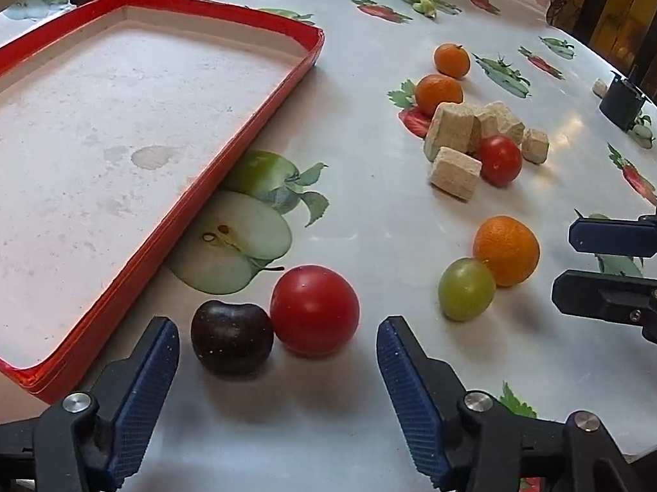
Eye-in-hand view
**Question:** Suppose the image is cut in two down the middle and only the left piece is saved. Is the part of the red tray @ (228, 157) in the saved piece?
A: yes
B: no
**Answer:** A

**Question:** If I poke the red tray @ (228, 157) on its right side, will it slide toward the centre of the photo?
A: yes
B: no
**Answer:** B

